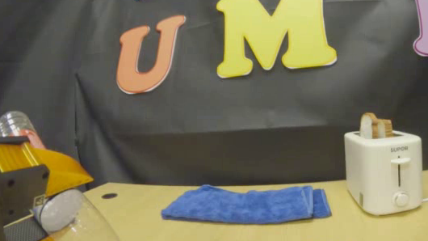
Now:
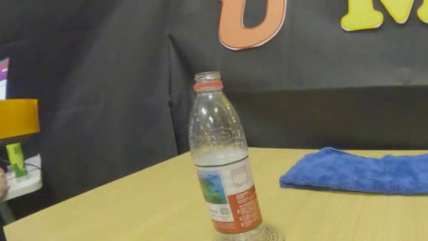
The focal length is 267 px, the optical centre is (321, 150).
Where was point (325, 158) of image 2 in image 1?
[200, 195]
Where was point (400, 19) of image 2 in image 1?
[267, 65]
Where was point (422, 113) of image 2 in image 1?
[287, 151]
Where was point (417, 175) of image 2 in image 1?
[270, 208]
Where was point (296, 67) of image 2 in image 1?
[178, 111]
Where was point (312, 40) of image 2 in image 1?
[193, 86]
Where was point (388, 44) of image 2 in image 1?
[257, 89]
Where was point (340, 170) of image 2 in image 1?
[208, 204]
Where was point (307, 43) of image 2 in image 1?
[188, 88]
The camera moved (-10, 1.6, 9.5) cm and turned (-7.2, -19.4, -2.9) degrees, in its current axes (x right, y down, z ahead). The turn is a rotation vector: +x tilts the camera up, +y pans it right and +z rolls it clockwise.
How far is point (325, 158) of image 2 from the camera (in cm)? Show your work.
Same point in image 1: (200, 195)
Lens distortion: too large to triangulate
Estimated depth ~ 58.5 cm
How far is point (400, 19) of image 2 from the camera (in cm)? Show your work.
Same point in image 1: (267, 65)
Lens distortion: too large to triangulate
Estimated depth ~ 59.4 cm
